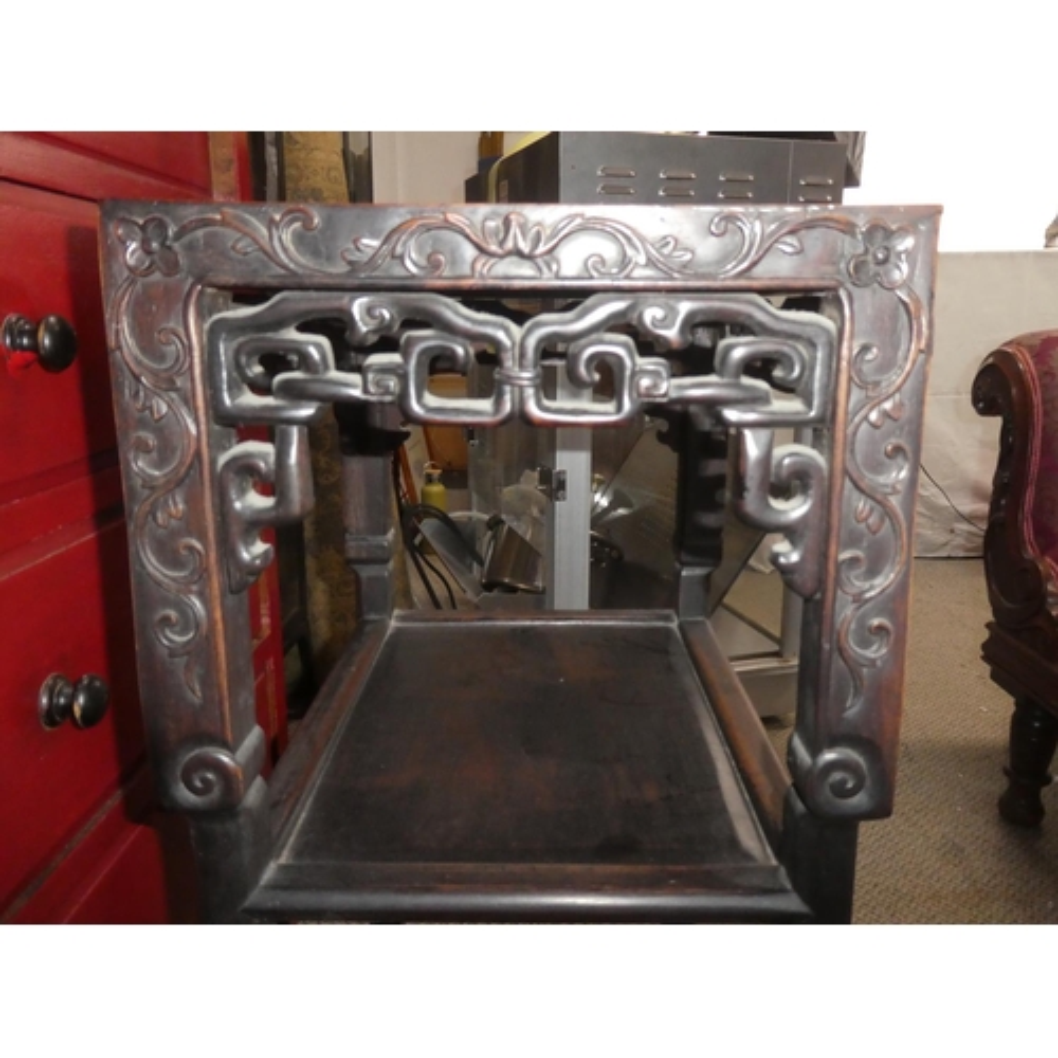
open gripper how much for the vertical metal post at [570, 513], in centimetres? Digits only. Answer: 4.3
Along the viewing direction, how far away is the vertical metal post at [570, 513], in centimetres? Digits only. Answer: 131.7
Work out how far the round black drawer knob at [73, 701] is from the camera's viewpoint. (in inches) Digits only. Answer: 27.0
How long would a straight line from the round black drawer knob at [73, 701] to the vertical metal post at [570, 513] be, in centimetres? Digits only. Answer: 70.6
